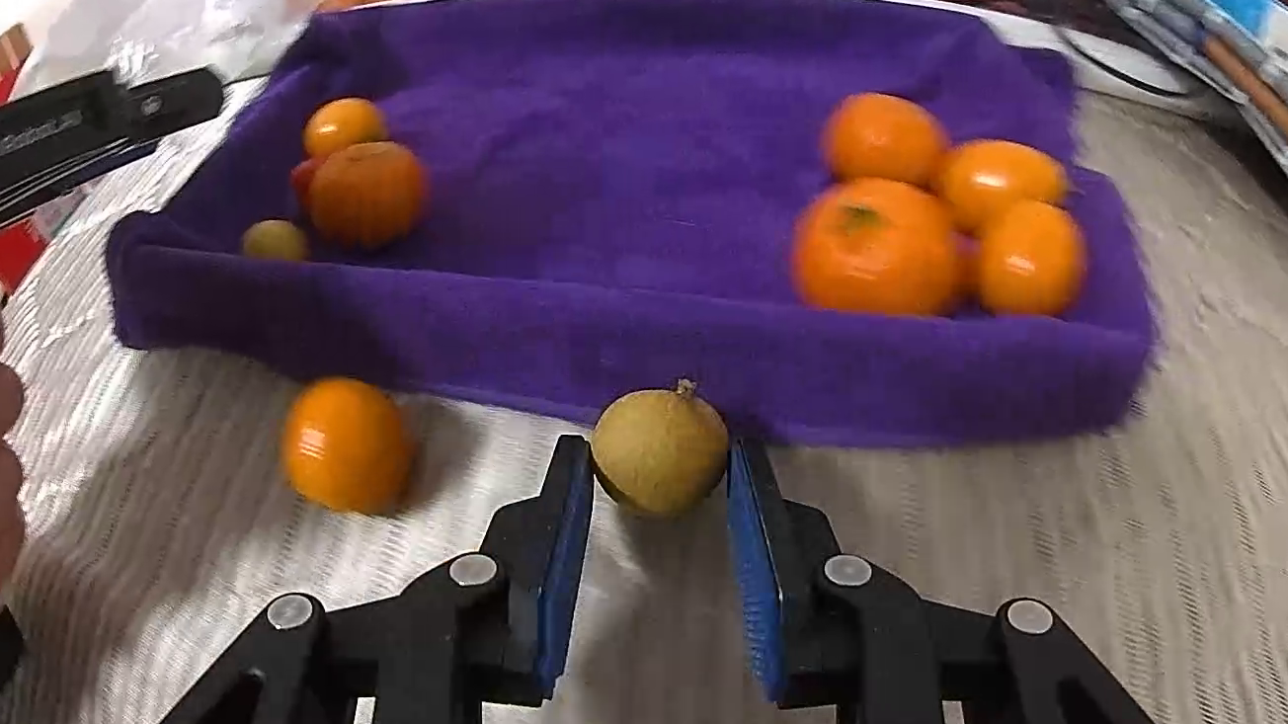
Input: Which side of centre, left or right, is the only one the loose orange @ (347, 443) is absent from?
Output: Right.
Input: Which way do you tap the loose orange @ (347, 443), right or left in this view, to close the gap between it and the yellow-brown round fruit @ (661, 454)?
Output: Right.
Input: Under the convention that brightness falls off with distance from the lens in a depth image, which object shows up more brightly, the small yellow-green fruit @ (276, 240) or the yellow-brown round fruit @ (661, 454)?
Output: The yellow-brown round fruit.
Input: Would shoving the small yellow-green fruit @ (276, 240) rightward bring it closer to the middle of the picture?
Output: Yes.
